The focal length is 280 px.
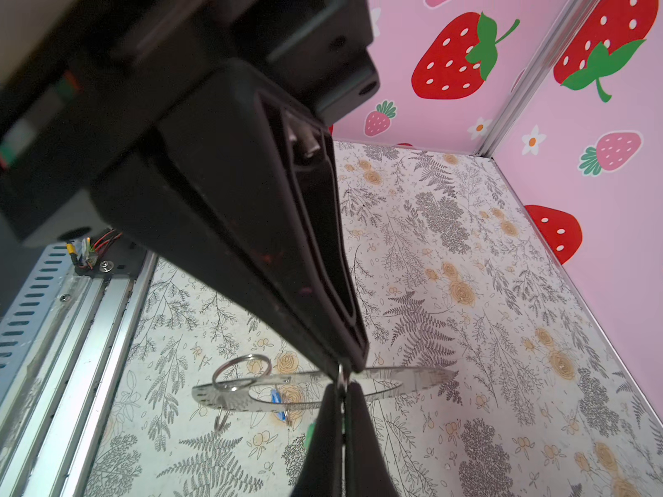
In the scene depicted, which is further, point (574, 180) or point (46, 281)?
point (574, 180)

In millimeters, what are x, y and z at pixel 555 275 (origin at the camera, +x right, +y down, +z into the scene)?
(434, 49, 518)

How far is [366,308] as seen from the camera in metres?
0.416

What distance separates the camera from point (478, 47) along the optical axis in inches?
22.52

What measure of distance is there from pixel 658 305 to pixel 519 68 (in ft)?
1.693

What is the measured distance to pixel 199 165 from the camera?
58 millimetres

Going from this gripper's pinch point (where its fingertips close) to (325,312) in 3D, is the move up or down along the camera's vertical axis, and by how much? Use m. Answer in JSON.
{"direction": "up", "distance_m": 0.032}

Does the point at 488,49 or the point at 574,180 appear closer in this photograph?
the point at 574,180

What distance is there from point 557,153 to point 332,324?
2.382 ft

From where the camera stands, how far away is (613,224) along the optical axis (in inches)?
18.61

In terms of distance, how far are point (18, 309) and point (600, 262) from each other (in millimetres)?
879

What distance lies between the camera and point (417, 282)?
457 mm

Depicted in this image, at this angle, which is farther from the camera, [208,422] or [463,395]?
[463,395]

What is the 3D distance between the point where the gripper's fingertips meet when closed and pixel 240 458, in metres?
0.273

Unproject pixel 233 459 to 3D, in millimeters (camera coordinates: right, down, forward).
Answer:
(-100, 204, 297)

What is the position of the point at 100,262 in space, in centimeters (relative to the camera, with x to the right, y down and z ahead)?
(-30.4, 1.7, 38.3)

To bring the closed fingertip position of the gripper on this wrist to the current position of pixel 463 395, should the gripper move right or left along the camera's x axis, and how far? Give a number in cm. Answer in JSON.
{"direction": "right", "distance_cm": 17.3}

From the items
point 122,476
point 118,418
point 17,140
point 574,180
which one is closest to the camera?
point 17,140

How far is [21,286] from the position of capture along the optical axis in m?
0.358

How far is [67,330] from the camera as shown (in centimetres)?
33.9

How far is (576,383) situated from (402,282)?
29.0 centimetres

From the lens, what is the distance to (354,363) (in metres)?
0.087

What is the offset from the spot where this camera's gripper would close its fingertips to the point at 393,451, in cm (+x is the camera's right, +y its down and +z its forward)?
(6.9, 17.0, 22.5)

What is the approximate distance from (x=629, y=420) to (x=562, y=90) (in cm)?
57.7

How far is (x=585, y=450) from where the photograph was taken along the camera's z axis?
13.83 inches

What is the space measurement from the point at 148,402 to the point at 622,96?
831 mm

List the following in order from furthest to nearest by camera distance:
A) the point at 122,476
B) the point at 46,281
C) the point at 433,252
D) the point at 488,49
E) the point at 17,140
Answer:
the point at 488,49 → the point at 433,252 → the point at 46,281 → the point at 122,476 → the point at 17,140
